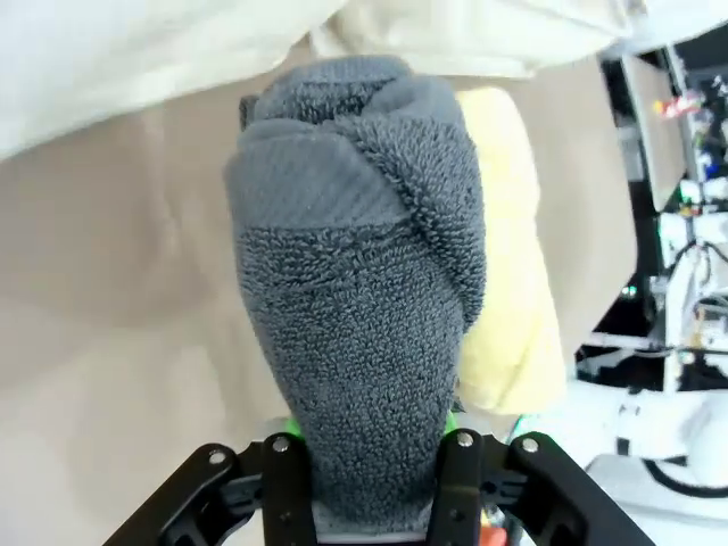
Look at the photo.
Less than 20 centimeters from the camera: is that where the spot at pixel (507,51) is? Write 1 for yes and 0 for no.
0
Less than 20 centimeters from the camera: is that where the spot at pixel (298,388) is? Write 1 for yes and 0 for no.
1
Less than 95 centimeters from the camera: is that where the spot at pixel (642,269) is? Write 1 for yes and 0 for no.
0
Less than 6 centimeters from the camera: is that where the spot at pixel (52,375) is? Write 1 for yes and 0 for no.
0
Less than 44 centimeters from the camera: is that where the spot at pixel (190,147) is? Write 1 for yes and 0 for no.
1
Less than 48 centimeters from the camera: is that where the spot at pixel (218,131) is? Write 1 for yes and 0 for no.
1
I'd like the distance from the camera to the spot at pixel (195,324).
about 19.3 centimeters
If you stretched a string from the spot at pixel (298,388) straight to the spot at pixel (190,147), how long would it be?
about 15.1 centimeters
